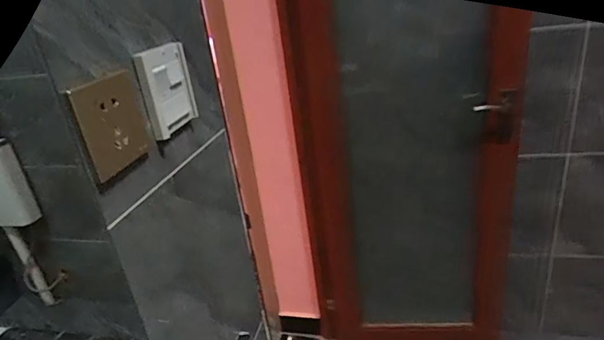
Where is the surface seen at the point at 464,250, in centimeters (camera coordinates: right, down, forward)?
(54.7, 27.3, 137.7)

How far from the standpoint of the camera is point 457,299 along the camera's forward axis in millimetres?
1471

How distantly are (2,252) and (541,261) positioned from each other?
2342 millimetres

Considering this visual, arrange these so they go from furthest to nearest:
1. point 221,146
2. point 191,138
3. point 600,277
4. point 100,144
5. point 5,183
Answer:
1. point 5,183
2. point 600,277
3. point 221,146
4. point 191,138
5. point 100,144

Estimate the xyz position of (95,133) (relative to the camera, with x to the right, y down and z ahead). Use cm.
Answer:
(-19.1, -3.4, 37.8)

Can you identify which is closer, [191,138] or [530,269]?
[191,138]

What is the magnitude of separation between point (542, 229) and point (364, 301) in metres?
0.66

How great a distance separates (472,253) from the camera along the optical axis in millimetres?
1391

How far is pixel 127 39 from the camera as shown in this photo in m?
0.43

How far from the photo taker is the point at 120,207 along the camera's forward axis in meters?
0.41

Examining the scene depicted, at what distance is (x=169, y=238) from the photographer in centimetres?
50.3

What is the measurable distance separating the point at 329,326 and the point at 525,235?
0.80 m

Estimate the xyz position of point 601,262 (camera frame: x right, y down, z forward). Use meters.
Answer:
(1.030, 0.318, 1.402)

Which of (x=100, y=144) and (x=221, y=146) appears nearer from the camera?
(x=100, y=144)

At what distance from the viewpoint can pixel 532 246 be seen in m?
1.40

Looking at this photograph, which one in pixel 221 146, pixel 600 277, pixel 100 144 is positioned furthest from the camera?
pixel 600 277

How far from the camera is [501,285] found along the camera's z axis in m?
1.48

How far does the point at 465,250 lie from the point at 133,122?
4.074ft

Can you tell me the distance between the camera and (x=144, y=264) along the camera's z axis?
44.7 centimetres

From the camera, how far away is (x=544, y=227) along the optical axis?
4.515ft

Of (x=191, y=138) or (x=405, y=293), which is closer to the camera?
(x=191, y=138)

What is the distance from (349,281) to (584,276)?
825 mm

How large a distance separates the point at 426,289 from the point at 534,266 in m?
0.39
